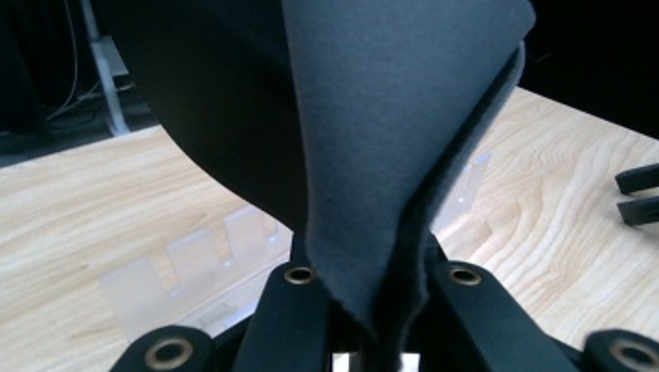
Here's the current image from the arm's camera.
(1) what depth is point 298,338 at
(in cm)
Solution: Roughly 6.0 cm.
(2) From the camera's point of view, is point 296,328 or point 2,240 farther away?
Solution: Point 2,240.
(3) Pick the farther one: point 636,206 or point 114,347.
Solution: Point 636,206.
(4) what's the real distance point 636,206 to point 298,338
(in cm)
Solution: Roughly 48.8 cm.
